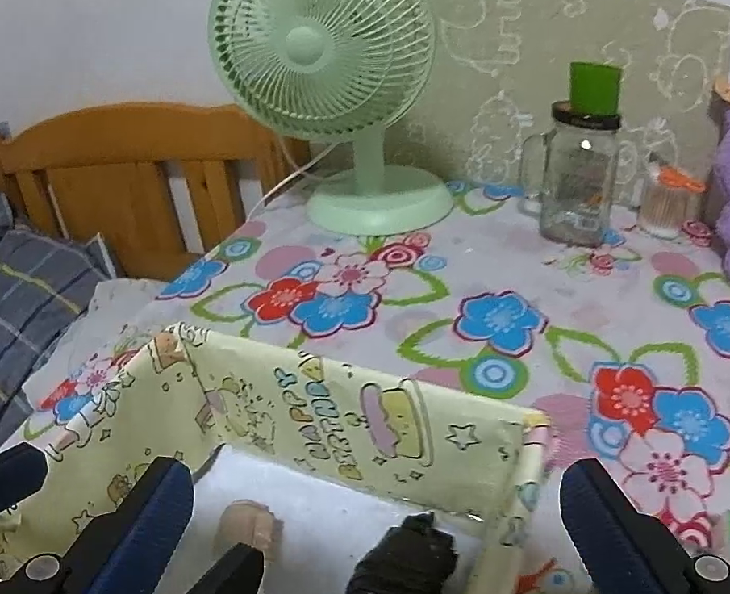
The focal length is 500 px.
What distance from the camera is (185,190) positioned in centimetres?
84.4

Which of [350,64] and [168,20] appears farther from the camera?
[168,20]

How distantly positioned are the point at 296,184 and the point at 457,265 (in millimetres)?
300

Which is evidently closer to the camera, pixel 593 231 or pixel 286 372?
pixel 286 372

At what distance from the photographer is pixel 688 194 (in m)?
0.45

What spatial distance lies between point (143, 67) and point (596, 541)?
2.923 feet

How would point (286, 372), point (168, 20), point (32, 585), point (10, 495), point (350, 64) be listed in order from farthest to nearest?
point (168, 20) → point (350, 64) → point (286, 372) → point (10, 495) → point (32, 585)

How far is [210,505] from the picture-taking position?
25.8 cm

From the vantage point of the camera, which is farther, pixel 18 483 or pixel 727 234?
pixel 727 234

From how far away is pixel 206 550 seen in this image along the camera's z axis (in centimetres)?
23.3

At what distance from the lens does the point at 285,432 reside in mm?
247

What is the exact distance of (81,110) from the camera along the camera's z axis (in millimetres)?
797

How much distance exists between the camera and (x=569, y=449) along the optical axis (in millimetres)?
280

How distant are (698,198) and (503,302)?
0.34 meters

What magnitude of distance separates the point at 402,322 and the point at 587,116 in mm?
261

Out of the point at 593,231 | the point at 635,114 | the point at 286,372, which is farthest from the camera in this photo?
the point at 635,114

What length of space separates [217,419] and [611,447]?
0.24 m

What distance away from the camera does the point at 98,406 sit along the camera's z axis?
206 millimetres

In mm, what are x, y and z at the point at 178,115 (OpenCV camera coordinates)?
(-297, -293, 719)

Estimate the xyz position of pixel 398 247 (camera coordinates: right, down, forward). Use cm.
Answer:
(3.4, -5.0, 50.3)

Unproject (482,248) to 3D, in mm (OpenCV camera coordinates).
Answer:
(118, -50, 490)

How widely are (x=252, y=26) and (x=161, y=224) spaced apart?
0.57 metres

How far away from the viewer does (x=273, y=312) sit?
42.5 centimetres
